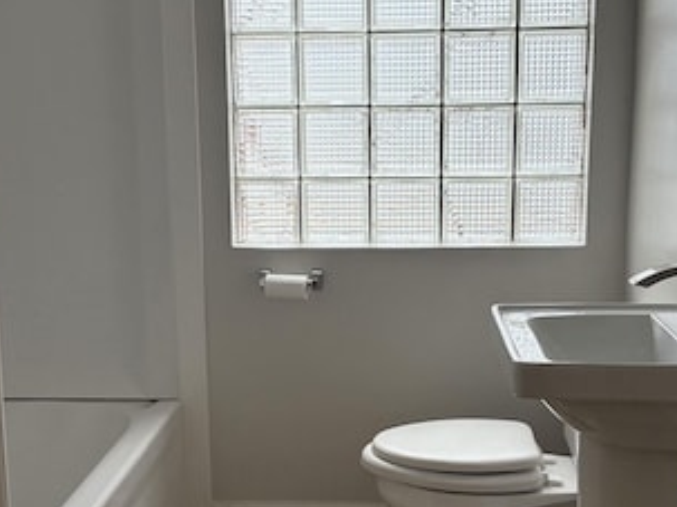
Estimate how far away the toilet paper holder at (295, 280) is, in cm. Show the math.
Edges: (258, 283), (323, 281)
Real span ≈ 19.3 cm
Apparent span = √((323 - 258)² + (283 - 281)²) = 65 px
Focal length ≈ 1090 px
Depth = focal length × real span / apparent span = 1090 × 19.3 / 65 = 323.6 cm
